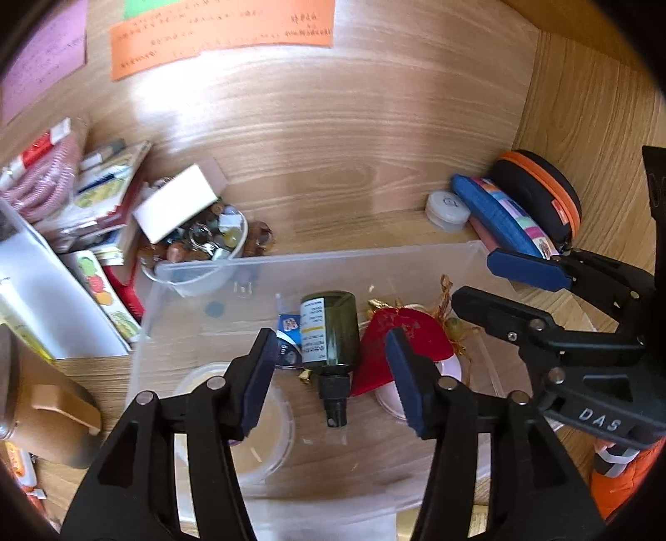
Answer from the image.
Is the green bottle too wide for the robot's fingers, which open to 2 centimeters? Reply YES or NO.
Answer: YES
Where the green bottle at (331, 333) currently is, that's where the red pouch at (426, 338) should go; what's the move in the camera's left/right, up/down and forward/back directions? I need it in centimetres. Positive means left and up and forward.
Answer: (+5.9, +0.2, +1.3)
